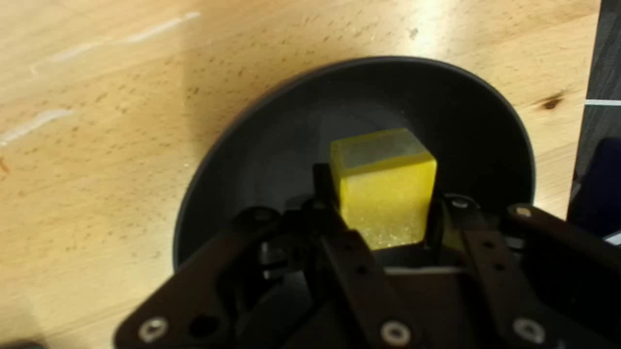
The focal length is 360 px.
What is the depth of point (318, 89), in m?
0.180
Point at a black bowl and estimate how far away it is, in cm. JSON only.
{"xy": [363, 96], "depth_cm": 18.9}
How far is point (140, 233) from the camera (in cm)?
20.4
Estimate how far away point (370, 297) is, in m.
0.074
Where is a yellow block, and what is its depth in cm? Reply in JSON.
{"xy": [382, 163], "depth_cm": 13.1}
